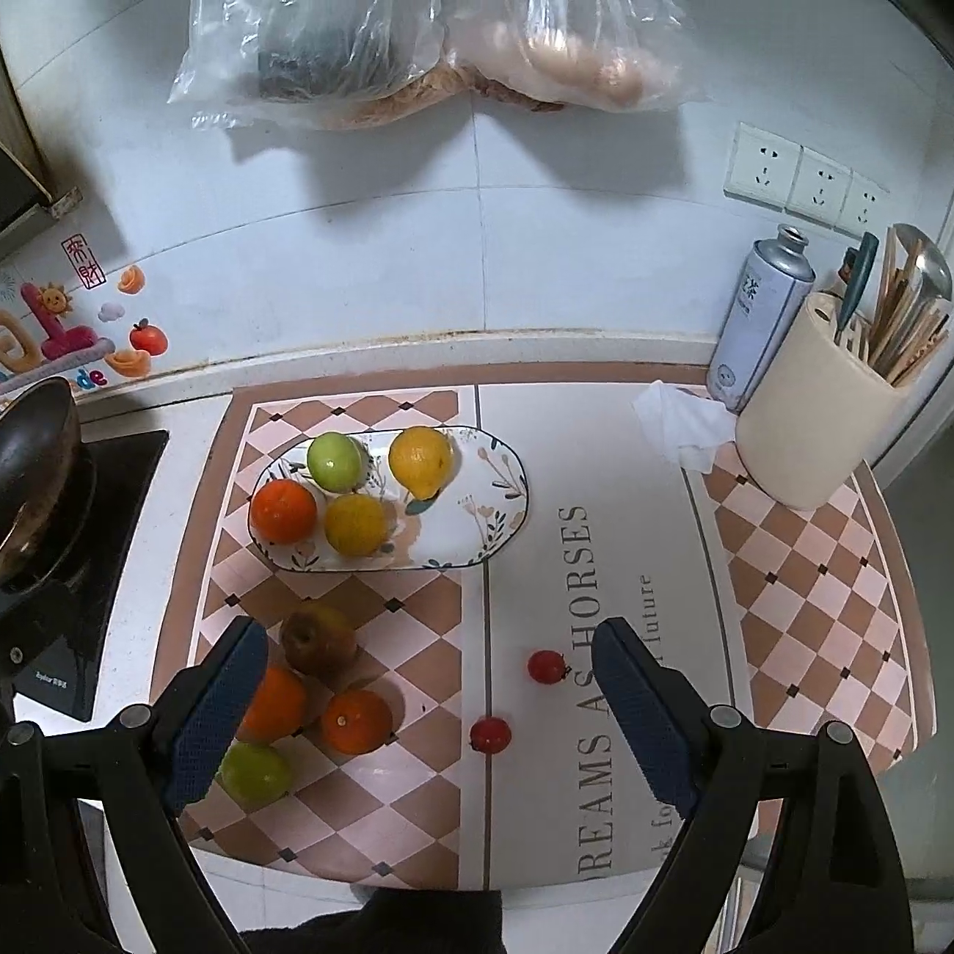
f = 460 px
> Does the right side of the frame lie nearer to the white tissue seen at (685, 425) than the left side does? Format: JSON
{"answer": "yes"}
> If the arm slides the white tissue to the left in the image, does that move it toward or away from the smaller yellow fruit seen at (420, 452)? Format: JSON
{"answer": "toward"}
